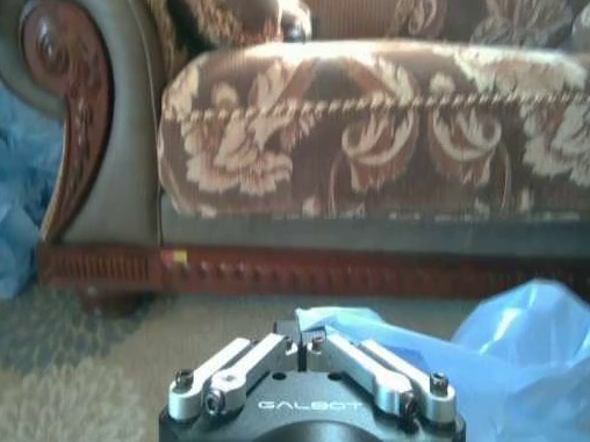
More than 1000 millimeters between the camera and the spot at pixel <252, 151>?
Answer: no
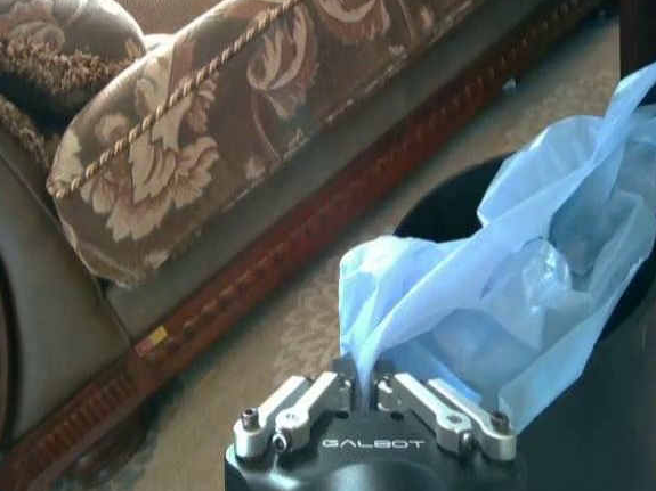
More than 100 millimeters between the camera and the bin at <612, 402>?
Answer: yes
